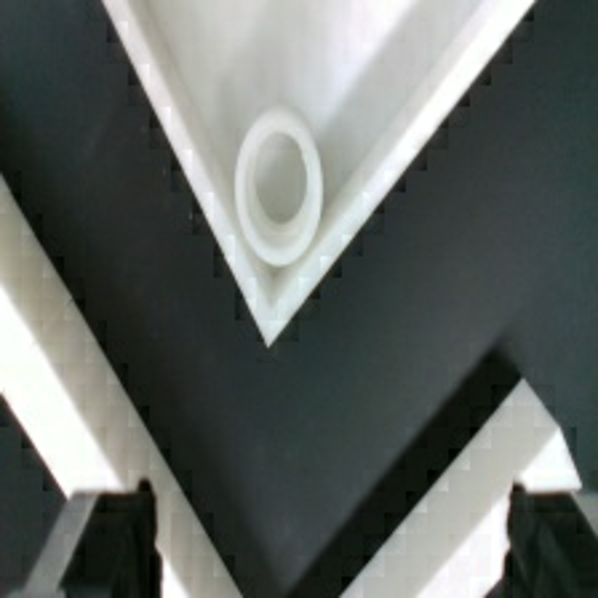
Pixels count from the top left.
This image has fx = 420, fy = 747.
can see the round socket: yes
